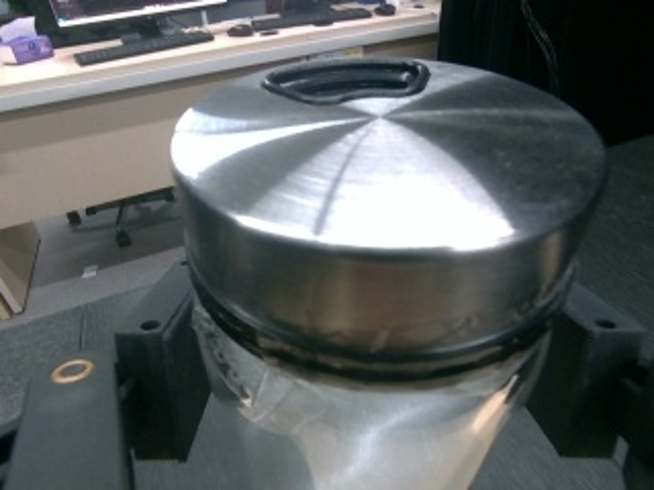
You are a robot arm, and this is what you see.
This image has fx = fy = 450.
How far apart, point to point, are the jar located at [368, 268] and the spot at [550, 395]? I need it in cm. 5.4
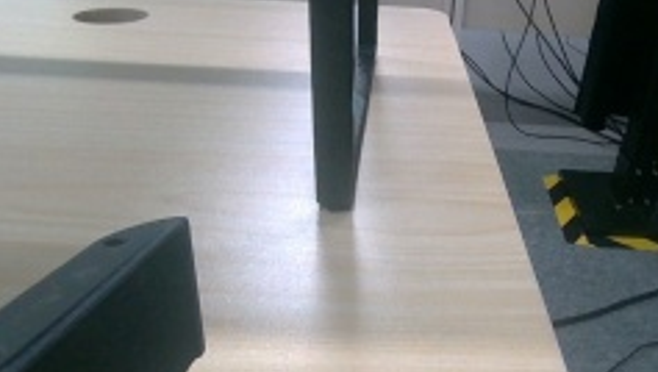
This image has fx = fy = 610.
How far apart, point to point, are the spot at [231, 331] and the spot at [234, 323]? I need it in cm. 0.4
